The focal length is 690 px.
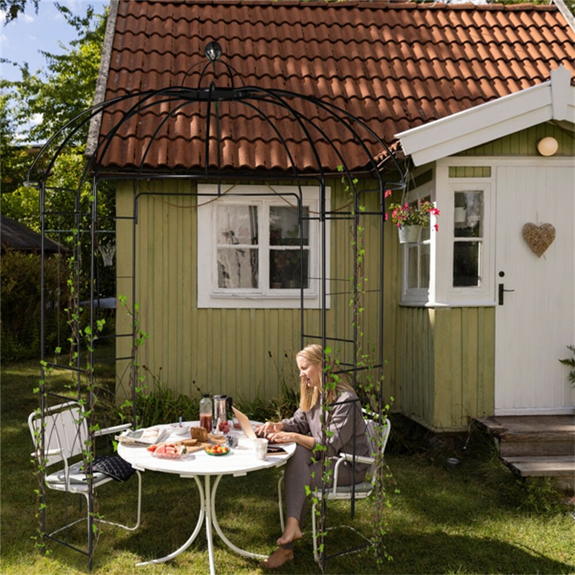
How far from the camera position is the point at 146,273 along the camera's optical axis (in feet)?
26.7

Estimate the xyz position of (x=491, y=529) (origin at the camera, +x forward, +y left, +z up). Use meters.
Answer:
(5.38, -1.60, -1.89)

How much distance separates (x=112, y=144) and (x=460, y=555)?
569 centimetres

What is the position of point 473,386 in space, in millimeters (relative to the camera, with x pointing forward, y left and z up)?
(7207, -1949, -1039)

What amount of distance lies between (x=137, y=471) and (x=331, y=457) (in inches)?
62.1

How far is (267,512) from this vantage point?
575 centimetres

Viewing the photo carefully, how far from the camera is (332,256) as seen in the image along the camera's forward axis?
8391mm

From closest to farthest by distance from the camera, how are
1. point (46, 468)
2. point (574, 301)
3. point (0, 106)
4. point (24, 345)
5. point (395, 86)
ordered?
point (46, 468) < point (574, 301) < point (395, 86) < point (24, 345) < point (0, 106)

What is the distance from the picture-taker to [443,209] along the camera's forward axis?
23.5 feet

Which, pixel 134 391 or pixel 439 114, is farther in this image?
pixel 439 114

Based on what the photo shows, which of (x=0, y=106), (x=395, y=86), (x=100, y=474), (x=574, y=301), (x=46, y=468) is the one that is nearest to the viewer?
(x=100, y=474)

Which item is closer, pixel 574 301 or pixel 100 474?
pixel 100 474

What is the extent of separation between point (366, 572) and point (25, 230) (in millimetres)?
15590

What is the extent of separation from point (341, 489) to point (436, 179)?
3656 mm

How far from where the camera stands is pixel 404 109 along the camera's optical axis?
8.63 meters

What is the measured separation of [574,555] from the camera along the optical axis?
4.96m

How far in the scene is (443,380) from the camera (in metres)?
7.14

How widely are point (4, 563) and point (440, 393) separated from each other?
4337 mm

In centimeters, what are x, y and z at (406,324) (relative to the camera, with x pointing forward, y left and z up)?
(814, -140, -43)

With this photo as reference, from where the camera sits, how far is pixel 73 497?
20.2ft

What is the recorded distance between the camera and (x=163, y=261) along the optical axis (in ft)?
26.9

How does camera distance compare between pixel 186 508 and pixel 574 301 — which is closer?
pixel 186 508

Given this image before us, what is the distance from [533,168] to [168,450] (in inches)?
194
